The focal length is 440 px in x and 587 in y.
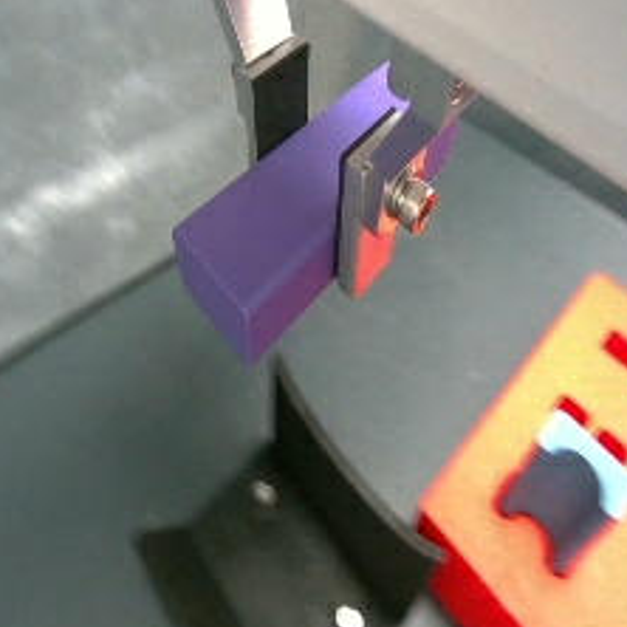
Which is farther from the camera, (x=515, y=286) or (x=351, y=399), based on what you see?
(x=515, y=286)

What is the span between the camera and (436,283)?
411mm

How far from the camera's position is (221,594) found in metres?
0.251

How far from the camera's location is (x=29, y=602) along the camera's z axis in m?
0.248

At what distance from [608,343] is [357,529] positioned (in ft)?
0.744

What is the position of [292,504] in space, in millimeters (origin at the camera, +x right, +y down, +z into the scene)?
(-14, 92, 284)

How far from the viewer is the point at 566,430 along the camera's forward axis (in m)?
0.217

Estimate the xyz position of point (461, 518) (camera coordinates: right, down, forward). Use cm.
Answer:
(8.1, 8.4, 24.4)

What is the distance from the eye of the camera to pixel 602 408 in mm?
289

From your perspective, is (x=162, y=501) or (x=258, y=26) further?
(x=162, y=501)

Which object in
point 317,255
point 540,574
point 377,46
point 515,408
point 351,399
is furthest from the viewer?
point 377,46

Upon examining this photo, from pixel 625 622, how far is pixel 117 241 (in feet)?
1.275

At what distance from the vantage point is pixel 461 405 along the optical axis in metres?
0.343

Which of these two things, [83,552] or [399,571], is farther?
[83,552]

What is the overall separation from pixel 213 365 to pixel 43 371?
12.9 centimetres

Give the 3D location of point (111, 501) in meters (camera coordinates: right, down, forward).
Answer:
(-0.132, 0.092, 0.282)

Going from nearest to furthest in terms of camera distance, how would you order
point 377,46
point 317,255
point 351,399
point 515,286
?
point 317,255 → point 351,399 → point 515,286 → point 377,46

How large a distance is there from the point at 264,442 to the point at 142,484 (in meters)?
0.084

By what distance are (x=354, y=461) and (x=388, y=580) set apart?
73mm

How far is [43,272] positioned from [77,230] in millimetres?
37

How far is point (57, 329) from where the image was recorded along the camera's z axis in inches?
13.79

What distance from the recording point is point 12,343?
329 millimetres

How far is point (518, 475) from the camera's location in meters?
0.232
